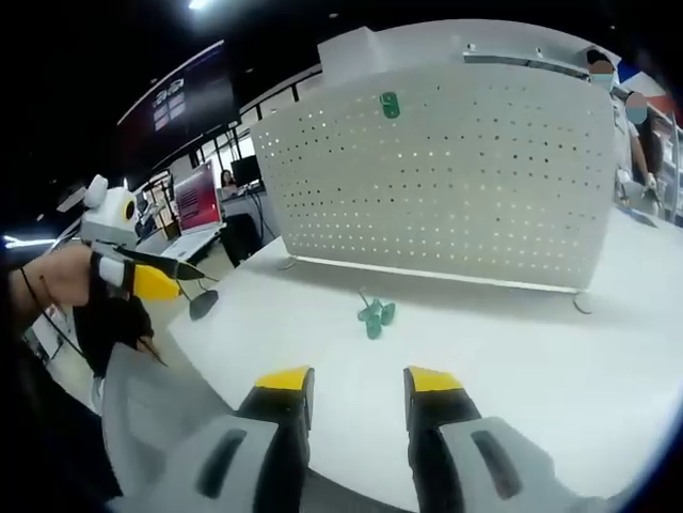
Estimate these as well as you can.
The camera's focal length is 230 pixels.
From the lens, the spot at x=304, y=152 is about 402mm away.
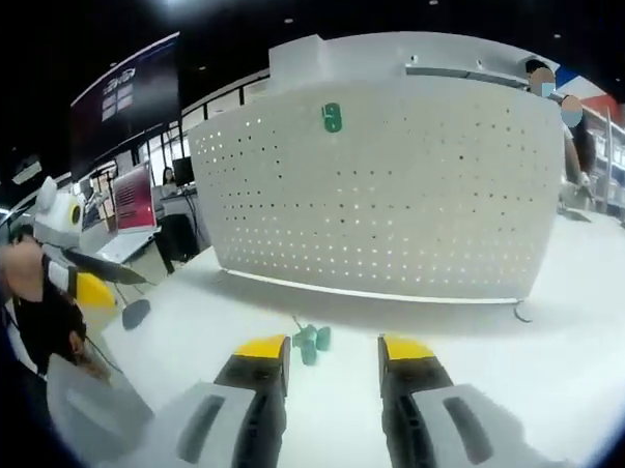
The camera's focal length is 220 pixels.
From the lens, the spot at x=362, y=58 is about 2054mm away.
